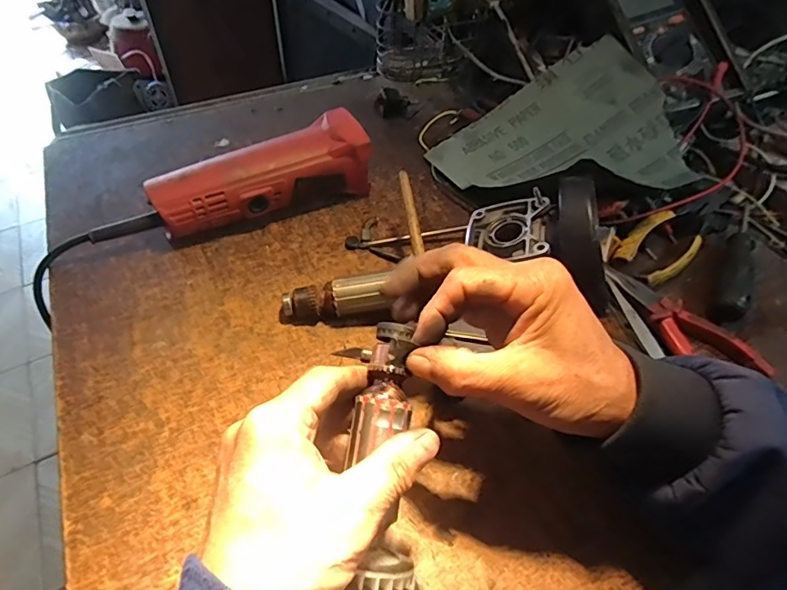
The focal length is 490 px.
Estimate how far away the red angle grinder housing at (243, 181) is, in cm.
44.9
